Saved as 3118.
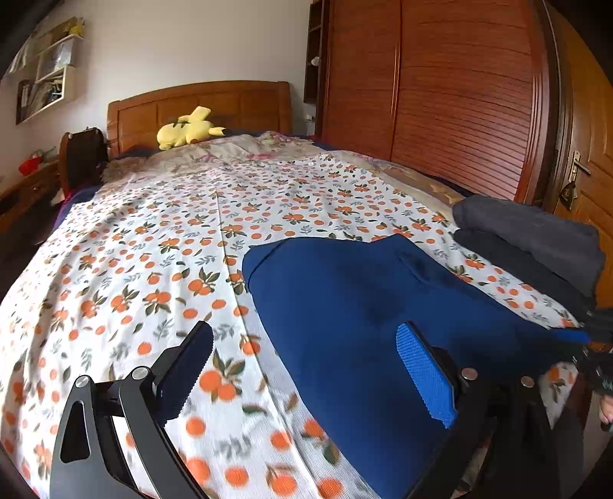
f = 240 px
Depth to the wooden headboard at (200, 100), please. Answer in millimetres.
1351
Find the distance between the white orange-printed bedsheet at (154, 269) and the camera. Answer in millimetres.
357
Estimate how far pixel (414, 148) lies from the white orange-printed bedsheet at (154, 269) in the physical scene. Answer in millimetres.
1087
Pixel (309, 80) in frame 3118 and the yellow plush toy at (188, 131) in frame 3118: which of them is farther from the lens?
pixel (309, 80) in frame 3118
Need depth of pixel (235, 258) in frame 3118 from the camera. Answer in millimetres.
396
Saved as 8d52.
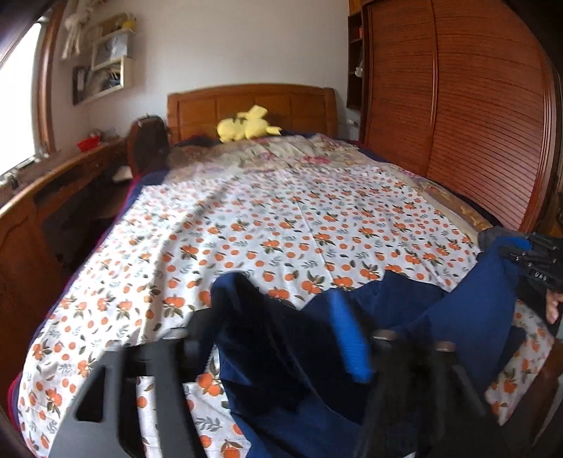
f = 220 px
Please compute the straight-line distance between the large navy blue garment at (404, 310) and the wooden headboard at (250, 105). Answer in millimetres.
1816
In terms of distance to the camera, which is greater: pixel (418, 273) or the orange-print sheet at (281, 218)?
orange-print sheet at (281, 218)
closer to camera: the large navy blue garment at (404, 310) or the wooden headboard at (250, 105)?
large navy blue garment
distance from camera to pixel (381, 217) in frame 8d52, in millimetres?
666
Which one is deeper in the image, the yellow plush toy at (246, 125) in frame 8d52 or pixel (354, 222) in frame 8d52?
yellow plush toy at (246, 125) in frame 8d52
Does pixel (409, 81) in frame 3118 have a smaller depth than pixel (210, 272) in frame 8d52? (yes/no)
no
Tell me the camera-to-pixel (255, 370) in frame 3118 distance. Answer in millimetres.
221
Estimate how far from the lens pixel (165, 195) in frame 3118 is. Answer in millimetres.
666
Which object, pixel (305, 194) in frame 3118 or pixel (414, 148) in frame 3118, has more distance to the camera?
pixel (414, 148) in frame 3118
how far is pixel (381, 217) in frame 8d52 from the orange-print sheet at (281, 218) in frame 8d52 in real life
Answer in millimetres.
332
